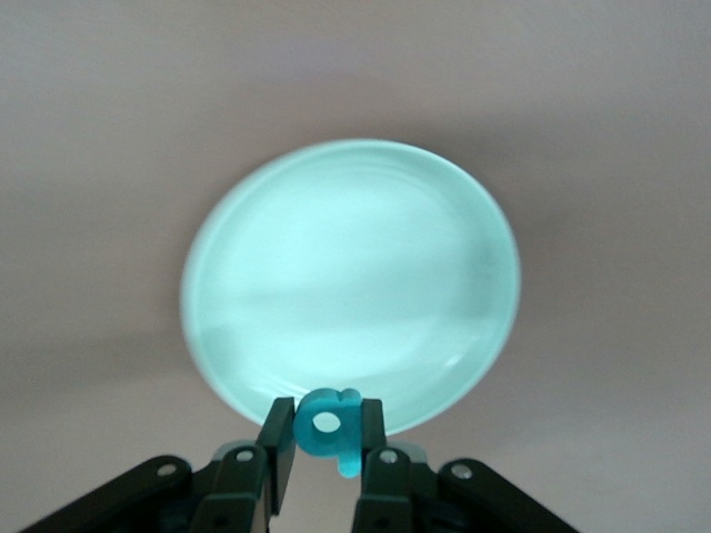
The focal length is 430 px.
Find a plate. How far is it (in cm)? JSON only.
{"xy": [357, 265], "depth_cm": 26.6}
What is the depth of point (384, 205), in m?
0.254
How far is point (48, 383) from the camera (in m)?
0.267
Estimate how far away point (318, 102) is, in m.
0.230
